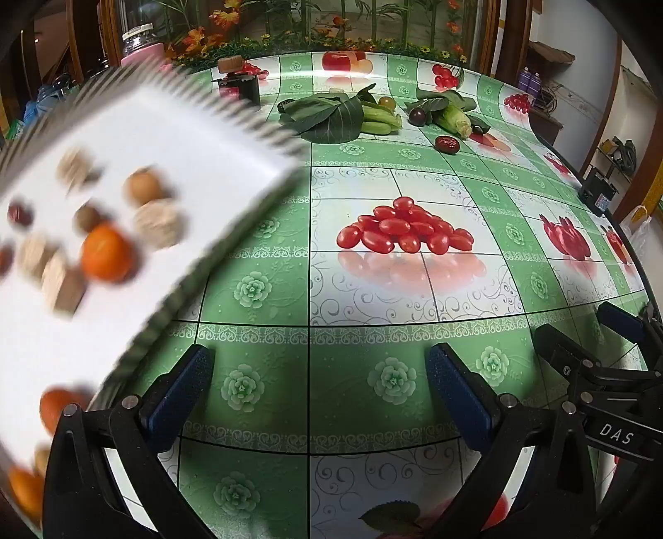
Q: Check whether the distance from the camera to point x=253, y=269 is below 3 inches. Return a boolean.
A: False
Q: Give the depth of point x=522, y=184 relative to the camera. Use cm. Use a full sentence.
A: The estimated depth of point x=522, y=184 from the camera is 21.4 centimetres.
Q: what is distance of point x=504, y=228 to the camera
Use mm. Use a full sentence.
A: The depth of point x=504, y=228 is 165 millimetres.
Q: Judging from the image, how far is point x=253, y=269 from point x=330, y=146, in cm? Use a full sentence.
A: The vector from point x=253, y=269 to point x=330, y=146 has a length of 15.5 centimetres.
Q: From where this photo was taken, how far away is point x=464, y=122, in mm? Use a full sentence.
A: Point x=464, y=122 sits 245 millimetres from the camera.
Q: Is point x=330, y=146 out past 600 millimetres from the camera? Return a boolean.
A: False
